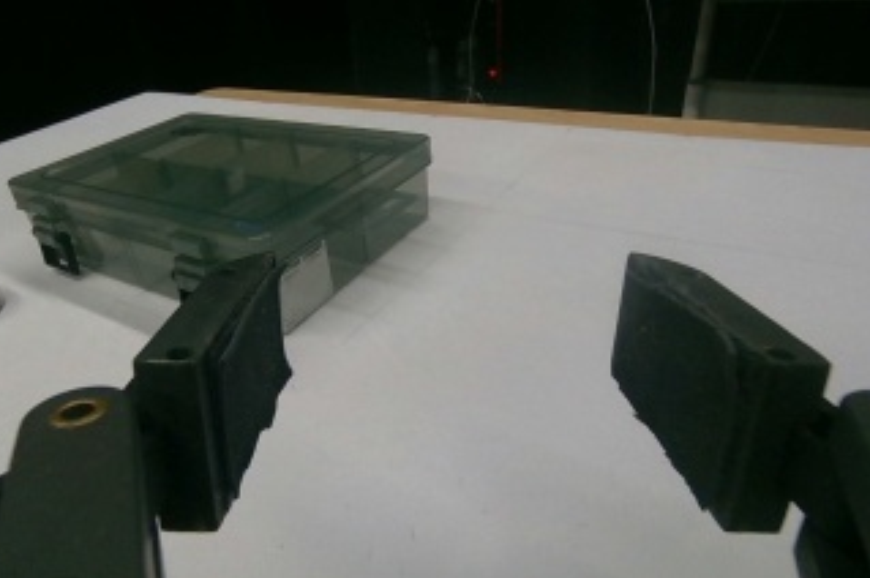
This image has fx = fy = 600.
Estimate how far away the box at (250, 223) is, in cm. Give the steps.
Real span ≈ 20.6 cm
Opposite edges: (18, 202), (399, 237)
Span in the image = √((399 − 18)² + (237 − 202)²) = 383 px
Distance from the camera = focal length × real span ÷ span in the image = 600 × 20.6 ÷ 383 = 32.3 cm
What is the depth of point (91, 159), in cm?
34.5
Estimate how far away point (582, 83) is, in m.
1.638
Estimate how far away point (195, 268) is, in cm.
24.9
